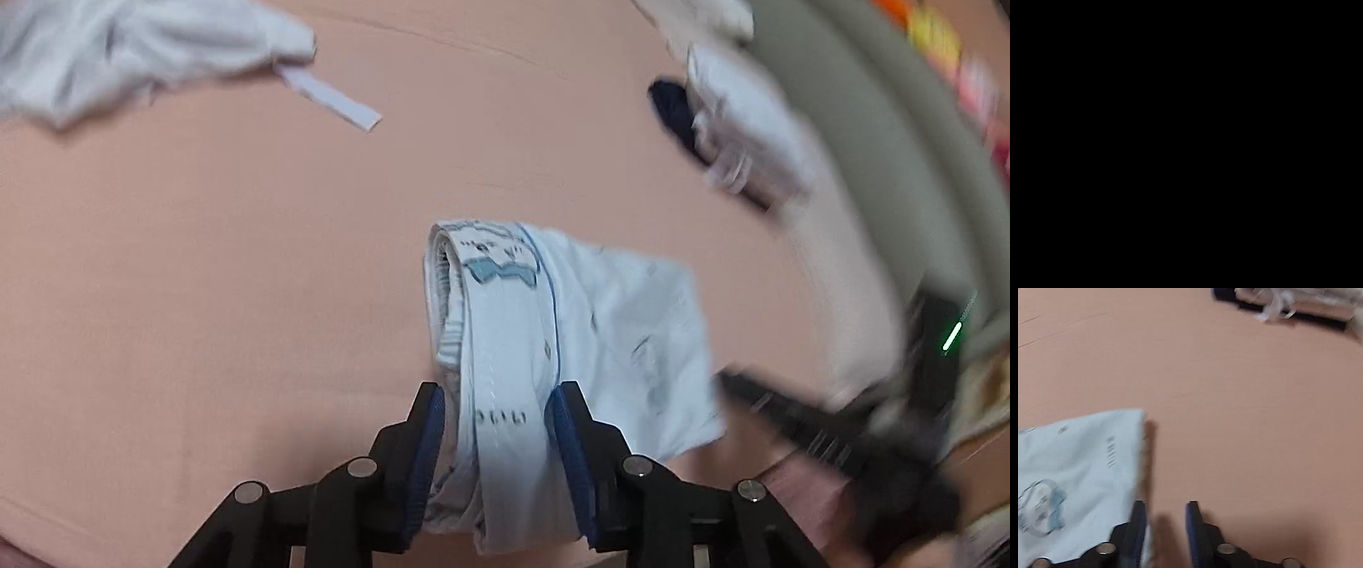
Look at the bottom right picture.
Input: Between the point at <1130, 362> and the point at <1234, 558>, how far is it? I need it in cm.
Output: Best guess: 20.6cm.
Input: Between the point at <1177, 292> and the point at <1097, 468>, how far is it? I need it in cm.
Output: Best guess: 29.0cm.
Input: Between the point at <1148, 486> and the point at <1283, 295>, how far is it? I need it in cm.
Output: Best guess: 25.8cm.
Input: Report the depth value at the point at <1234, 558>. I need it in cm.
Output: Maybe 7.0cm.
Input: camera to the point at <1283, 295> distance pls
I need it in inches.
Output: About 8.3in.
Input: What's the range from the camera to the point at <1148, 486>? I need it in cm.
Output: The point at <1148, 486> sits about 15.5cm away.
